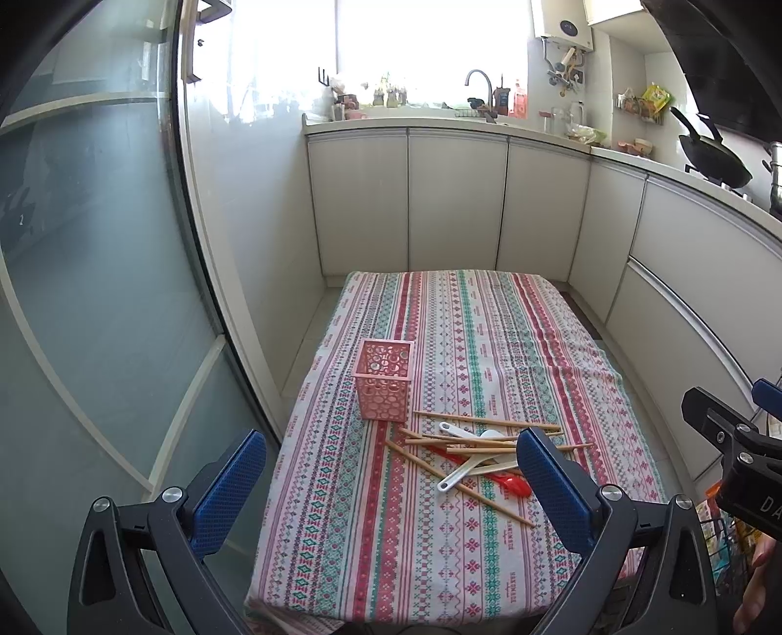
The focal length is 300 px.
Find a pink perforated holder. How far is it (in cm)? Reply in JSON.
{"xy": [384, 365], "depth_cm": 45.7}
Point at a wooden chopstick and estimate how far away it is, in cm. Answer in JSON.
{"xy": [422, 413], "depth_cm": 46.1}
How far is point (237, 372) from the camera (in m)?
0.461
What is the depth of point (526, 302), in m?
0.721
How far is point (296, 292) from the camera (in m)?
1.066
